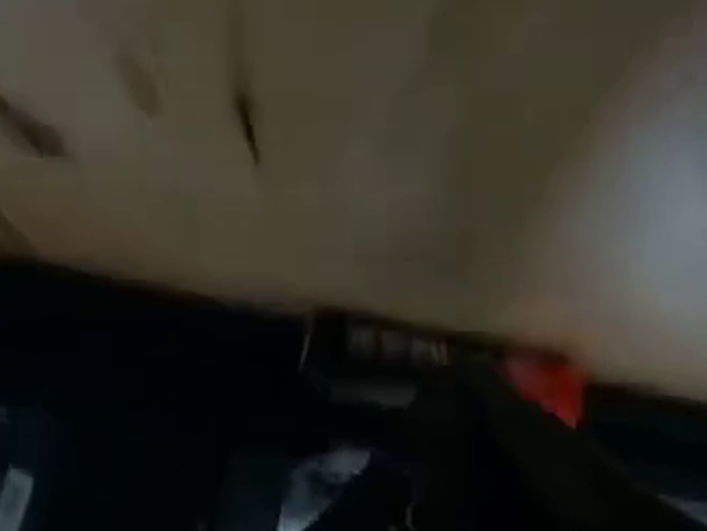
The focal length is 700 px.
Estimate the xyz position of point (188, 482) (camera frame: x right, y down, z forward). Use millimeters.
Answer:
(-27, 36, 116)

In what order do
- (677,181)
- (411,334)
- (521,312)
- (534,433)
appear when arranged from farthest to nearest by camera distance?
(411,334) → (521,312) → (534,433) → (677,181)

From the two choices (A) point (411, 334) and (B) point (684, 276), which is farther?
(A) point (411, 334)

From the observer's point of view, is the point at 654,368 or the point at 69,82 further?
the point at 654,368

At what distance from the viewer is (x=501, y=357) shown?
0.411 ft

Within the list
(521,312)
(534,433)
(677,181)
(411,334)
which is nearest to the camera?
(677,181)

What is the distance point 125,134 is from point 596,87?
0.045 metres

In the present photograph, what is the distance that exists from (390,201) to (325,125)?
1.4cm

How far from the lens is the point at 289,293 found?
4.51 inches

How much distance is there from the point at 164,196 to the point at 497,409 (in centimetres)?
4.8

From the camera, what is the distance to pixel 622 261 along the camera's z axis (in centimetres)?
7.6

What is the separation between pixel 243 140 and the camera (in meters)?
0.066

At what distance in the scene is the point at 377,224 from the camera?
0.080 meters

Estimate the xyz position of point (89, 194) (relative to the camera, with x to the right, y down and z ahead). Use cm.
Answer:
(-3.2, -0.9, 8.7)

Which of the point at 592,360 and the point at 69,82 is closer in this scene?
the point at 69,82

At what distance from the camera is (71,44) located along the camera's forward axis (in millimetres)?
56

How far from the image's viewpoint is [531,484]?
0.224 feet

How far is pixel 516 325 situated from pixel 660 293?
2.8 centimetres

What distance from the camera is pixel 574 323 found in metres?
0.101

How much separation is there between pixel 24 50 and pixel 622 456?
0.128 m

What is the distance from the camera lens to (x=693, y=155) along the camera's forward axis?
5.4cm

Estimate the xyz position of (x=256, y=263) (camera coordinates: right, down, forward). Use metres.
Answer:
(-0.014, 0.000, 0.102)
